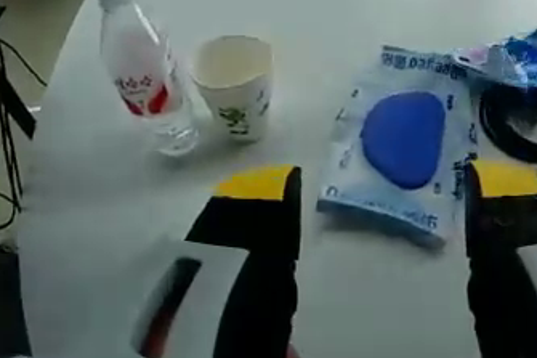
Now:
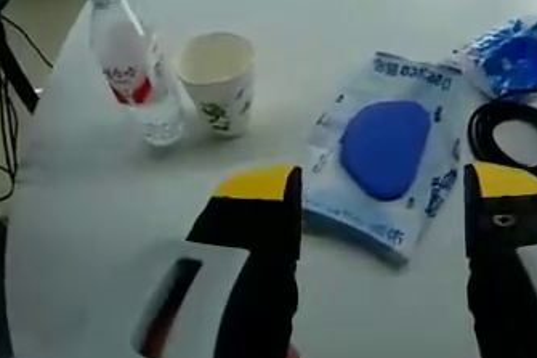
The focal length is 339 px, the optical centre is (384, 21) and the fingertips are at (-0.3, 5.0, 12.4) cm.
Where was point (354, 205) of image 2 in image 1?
[382, 195]
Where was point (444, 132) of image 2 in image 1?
[458, 119]
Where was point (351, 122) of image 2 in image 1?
[369, 116]
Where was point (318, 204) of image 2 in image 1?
[346, 196]
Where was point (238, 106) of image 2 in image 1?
[257, 109]
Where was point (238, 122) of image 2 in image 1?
[256, 125]
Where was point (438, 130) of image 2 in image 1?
[452, 117]
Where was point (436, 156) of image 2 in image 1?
[454, 142]
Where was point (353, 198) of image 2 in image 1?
[380, 188]
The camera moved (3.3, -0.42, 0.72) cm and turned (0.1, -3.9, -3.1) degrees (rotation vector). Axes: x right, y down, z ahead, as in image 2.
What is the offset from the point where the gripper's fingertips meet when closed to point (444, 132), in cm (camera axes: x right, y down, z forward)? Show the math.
In image 1: (458, 119)
Lens distortion: small
Corrected for the turn = (458, 119) rotated by (-0.1, 3.9, 3.1) degrees = (477, 126)
Parallax in x = 477 - 444 = 33 px
Pixels from centre = 477 - 384 = 93 px
Depth = (focal length * move right - pixels from centre * move ahead) / parallax = (339 * 3.3 - 93 * 0.72) / 33 = (1118.7 - 66.96) / 33 = 1051.74 / 33 = 31.9 cm
Right of the camera: about 6.0 cm
Down from the camera: about 11.0 cm
From the fingertips = (right, down, depth) - fingertips = (6.0, 11.0, 31.9) - (-0.3, 5.0, 12.4) = (6.3, 6.0, 19.5) cm
Between the fingers? no
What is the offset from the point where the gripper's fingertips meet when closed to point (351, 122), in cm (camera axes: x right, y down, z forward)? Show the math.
In image 1: (369, 116)
Lens distortion: small
Corrected for the turn = (369, 116) rotated by (-0.1, 3.9, 3.1) degrees = (387, 116)
Parallax in x = 387 - 351 = 36 px
Pixels from centre = 387 - 384 = 3 px
Depth = (focal length * move right - pixels from centre * move ahead) / parallax = (339 * 3.3 - 3 * 0.72) / 36 = (1118.7 - 2.16) / 36 = 1116.54 / 36 = 31.0 cm
Right of the camera: about -3.1 cm
Down from the camera: about 9.7 cm
From the fingertips = (right, down, depth) - fingertips = (-3.1, 9.7, 31.0) - (-0.3, 5.0, 12.4) = (-2.8, 4.7, 18.6) cm
Between the fingers? no
